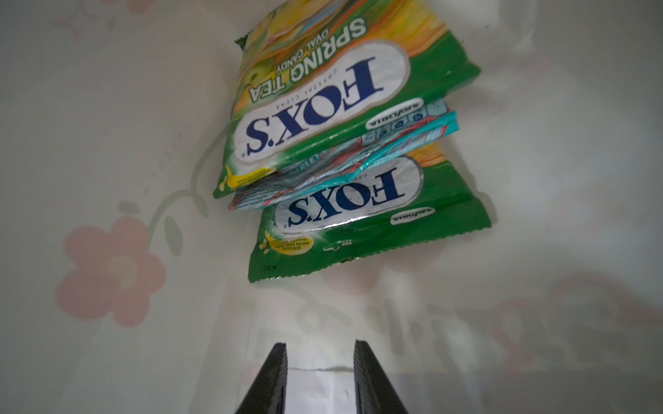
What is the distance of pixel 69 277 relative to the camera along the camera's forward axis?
0.08 meters

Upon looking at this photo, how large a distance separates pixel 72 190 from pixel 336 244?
12.3 centimetres

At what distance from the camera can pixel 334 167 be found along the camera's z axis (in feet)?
0.42

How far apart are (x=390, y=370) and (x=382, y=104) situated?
0.424 ft

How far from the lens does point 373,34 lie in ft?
0.39

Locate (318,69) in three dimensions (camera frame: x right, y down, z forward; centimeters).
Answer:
(0.0, -8.1, 13.1)

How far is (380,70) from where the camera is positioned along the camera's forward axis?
11.3cm

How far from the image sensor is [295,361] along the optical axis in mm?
141

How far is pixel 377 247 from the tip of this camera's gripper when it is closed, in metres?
0.07

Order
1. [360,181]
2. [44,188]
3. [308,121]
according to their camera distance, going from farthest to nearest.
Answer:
[360,181] → [308,121] → [44,188]

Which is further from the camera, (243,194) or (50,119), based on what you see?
(243,194)

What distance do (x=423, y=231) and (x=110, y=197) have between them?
0.496 feet

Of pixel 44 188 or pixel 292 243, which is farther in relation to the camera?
pixel 292 243

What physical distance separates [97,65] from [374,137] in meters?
0.13

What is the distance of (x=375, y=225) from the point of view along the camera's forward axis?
0.472 feet

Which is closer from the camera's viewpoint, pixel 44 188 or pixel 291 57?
pixel 44 188

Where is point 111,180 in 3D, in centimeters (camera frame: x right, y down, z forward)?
(-9.0, -1.8, 10.1)

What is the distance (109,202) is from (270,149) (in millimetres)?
77

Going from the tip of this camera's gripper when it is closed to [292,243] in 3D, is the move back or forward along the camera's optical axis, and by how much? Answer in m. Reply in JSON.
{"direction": "forward", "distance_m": 0.067}

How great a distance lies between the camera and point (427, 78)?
10.2 centimetres

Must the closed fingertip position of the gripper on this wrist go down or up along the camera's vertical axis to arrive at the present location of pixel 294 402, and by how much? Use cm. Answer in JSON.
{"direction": "down", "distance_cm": 4.5}

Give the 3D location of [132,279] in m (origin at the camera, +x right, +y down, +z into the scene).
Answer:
(-0.082, 0.023, 0.102)

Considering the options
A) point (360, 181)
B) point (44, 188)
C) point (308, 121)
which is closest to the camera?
point (44, 188)

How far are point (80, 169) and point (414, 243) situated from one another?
0.508ft

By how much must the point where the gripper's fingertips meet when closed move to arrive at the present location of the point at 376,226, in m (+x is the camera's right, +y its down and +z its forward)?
(0.036, -0.048, 0.049)

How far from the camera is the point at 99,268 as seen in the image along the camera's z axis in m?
0.09

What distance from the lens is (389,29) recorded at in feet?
0.38
